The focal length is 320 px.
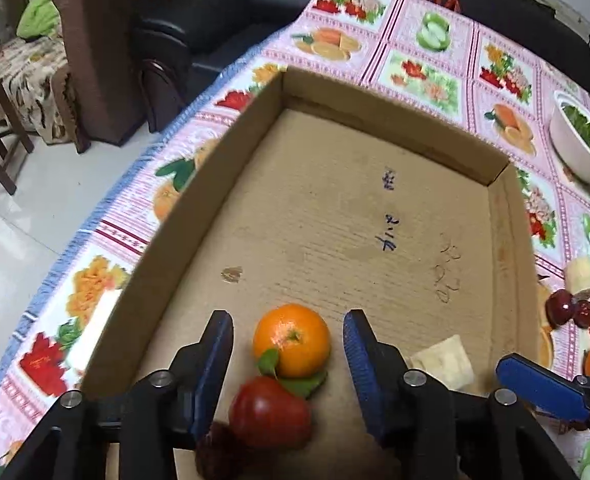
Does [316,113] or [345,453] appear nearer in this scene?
[345,453]

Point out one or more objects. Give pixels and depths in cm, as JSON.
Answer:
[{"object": "red fruit", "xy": [270, 411], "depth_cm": 11.0}, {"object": "shallow cardboard box", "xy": [354, 188], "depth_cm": 21.1}]

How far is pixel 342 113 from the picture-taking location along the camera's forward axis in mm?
238

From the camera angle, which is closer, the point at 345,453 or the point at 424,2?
the point at 345,453

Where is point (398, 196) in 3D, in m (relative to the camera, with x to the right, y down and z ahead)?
(0.073, -0.031, 0.213)

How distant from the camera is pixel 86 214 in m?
1.06

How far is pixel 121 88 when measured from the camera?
104.2 cm

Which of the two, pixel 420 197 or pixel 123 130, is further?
pixel 123 130

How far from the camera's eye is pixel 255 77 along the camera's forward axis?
273 millimetres

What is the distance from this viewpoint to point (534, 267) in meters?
0.16

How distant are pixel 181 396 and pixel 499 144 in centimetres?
35.2

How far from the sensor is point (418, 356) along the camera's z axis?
0.14 meters

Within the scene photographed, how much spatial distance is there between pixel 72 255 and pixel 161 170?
0.281 ft

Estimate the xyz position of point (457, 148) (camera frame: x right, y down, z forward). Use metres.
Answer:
(0.131, -0.073, 0.223)

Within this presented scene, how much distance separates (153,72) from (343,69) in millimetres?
1068

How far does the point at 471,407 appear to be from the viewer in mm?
69

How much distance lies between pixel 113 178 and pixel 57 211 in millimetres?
295

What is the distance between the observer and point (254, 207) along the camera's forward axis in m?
0.19
